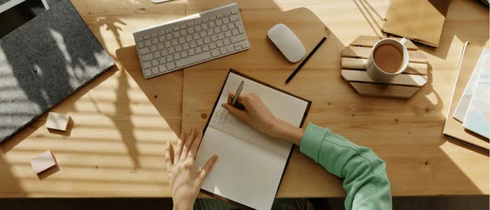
The range from the camera to the white computer mouse is one hundred twenty-six centimetres.
In this image, the depth of the ceramic coffee mug is roughly one hundred twenty centimetres.
A string stretched from the black pencil @ (305, 59) to the white computer mouse @ (287, 42) would measure seven centimetres.
The vector from the wooden coaster @ (386, 88) to the white keyboard @ (190, 40) has a length of fifty-one centimetres.
The depth of the notebook page @ (274, 104) is one hundred twenty-three centimetres.
The straight-line distance between the ceramic coffee mug @ (387, 58) and the notebook page @ (274, 104) is thirty centimetres.
Along the camera's viewing axis, the wooden coaster is one hundred twenty-three centimetres out.
